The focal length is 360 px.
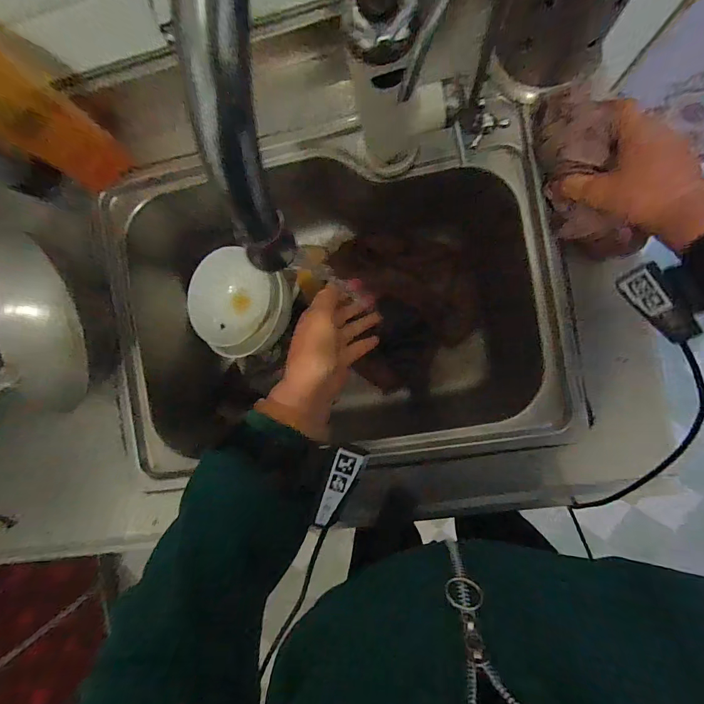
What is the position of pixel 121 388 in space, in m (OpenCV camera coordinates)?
(-0.324, 0.051, 0.505)

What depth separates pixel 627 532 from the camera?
0.316 metres

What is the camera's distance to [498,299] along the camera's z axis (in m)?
0.581

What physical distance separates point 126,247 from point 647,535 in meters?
0.690

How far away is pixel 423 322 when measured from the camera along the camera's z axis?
63.1 cm

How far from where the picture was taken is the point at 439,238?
59.4 centimetres

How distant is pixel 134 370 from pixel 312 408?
33.2 centimetres

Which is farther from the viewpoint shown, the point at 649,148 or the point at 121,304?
the point at 121,304

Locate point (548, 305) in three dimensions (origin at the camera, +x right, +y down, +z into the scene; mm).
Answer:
(235, -55, 428)

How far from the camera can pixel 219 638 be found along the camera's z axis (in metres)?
0.258

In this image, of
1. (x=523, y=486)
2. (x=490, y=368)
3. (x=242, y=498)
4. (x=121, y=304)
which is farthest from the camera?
(x=490, y=368)

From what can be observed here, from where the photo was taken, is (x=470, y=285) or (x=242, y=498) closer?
(x=242, y=498)

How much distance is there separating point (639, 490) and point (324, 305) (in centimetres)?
33.7

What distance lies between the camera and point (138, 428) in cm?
50.8

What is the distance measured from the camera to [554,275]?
0.423m

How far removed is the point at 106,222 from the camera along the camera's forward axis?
51.4 centimetres

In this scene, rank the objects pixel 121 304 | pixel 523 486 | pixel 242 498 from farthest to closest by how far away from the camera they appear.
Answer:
1. pixel 121 304
2. pixel 523 486
3. pixel 242 498

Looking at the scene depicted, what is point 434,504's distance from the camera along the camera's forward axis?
0.411 meters

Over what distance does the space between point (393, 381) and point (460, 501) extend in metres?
0.263

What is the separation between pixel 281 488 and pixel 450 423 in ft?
1.187

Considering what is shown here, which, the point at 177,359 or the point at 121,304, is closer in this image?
the point at 121,304

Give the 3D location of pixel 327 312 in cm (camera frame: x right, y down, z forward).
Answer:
(-2.3, -3.8, 34.3)

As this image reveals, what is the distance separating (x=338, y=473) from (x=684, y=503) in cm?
28.2
